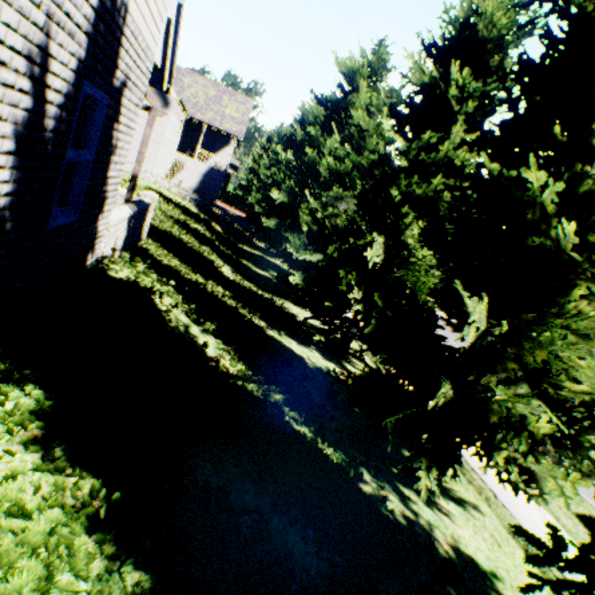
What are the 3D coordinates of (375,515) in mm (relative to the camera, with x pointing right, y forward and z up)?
(930, 5075, -2630)

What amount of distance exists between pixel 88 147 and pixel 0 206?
2248 mm

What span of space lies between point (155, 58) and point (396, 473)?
7629 mm

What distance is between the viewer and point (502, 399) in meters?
5.42

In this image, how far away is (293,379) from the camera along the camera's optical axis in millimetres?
8196

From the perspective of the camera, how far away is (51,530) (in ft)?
7.19

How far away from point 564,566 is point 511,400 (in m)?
2.31

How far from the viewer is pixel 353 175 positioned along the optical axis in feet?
54.2

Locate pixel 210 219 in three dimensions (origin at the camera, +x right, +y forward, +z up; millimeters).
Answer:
(-5949, 29270, 5242)

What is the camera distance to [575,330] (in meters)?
6.24

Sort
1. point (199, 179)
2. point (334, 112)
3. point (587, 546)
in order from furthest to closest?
point (199, 179)
point (334, 112)
point (587, 546)

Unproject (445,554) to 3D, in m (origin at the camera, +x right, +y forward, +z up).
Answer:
(1.87, 5.32, -3.25)

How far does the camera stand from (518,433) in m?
5.92

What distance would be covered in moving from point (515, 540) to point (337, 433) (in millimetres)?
3429

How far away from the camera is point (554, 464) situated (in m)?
6.20

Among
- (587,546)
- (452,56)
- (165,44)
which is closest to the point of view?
(587,546)

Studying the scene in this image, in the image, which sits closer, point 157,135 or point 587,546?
point 587,546

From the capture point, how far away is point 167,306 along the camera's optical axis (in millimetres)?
7171

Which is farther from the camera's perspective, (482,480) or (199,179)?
(199,179)

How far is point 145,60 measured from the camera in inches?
256

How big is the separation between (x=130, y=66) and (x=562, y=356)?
281 inches

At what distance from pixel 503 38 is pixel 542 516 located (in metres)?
11.0

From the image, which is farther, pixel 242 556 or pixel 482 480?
pixel 482 480
